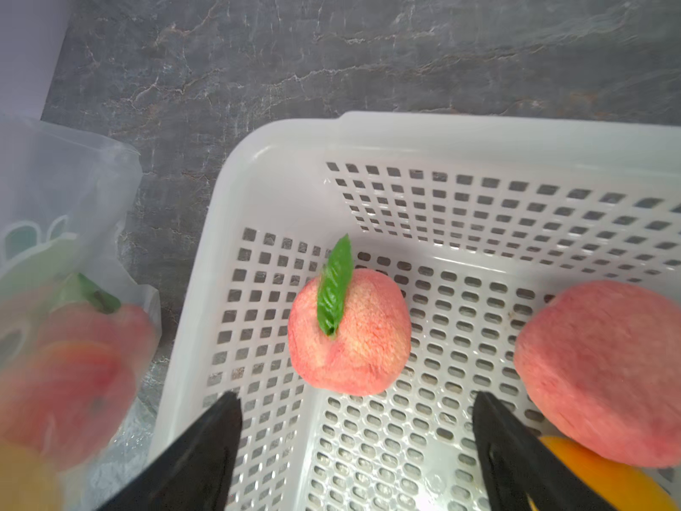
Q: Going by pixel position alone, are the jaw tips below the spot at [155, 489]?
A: No.
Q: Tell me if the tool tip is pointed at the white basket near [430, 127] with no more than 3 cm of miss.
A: No.
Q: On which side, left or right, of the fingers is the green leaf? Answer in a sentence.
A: To bring the tool in line with the green leaf, nudge it left.
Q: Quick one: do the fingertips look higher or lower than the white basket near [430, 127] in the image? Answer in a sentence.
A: The fingertips are lower in the image.
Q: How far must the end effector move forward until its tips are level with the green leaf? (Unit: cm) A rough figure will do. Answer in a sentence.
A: The forward offset of the green leaf from the gripper's fingertips along the gripper's pointing direction is 6 cm.
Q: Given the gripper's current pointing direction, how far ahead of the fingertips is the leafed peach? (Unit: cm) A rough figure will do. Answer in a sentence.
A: In the gripper's forward direction, the gap from the tips to the leafed peach measures 5 cm.
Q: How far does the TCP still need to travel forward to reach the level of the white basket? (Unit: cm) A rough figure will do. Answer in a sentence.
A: For the fingertips to be even with the white basket, the arm must advance 6 cm.
